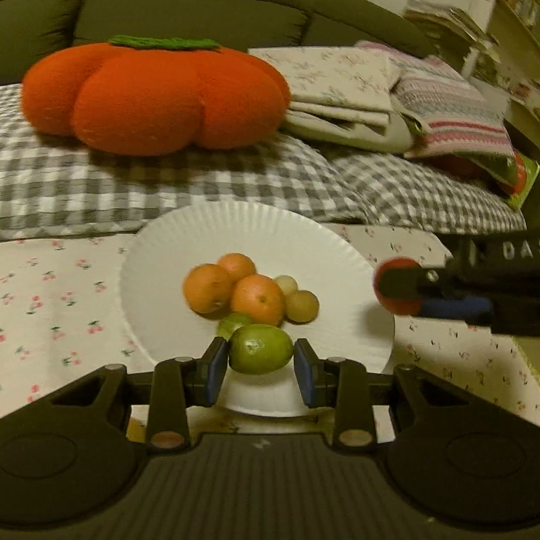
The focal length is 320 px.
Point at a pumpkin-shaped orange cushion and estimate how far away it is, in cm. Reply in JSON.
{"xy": [123, 100], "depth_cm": 23.7}
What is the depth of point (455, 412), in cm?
6.2
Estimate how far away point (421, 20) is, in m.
0.81
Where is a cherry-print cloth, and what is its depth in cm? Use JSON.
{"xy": [18, 319], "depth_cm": 19.4}
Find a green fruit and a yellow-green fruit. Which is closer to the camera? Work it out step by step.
Green fruit: pixel (261, 348), depth ~ 14.9 cm
Yellow-green fruit: pixel (302, 306), depth ~ 24.5 cm
Compare the depths: 14.9 < 24.5
Answer: green fruit
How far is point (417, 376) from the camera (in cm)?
8.4
